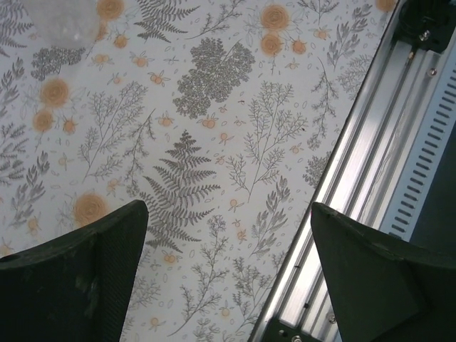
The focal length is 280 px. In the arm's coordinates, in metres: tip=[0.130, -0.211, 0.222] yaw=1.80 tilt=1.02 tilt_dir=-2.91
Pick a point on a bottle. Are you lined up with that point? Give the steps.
Bottle: at (67, 24)
Spot straight below the gripper: (232, 211)
Error right in the picture ~ -0.229 m
Error up in the picture ~ 0.259 m
Picture right, in the arm's axes = (cos(yaw), sin(yaw)) = (cos(1.80), sin(1.80)) = (-0.227, 0.974)
Picture up, in the arm's axes = (-sin(yaw), cos(yaw)) = (-0.974, -0.227)
Move = error right * picture right + error up * picture up = -0.229 * (-0.227, 0.974) + 0.259 * (-0.974, -0.227) = (-0.200, -0.282) m
Goal = tip + move = (0.130, -0.211) + (-0.200, -0.282) = (-0.070, -0.493) m
Distance to move = sqrt((-0.200)**2 + (-0.282)**2) = 0.346 m
Lined up (within 0.02 m)? 0.346 >= 0.02, so no
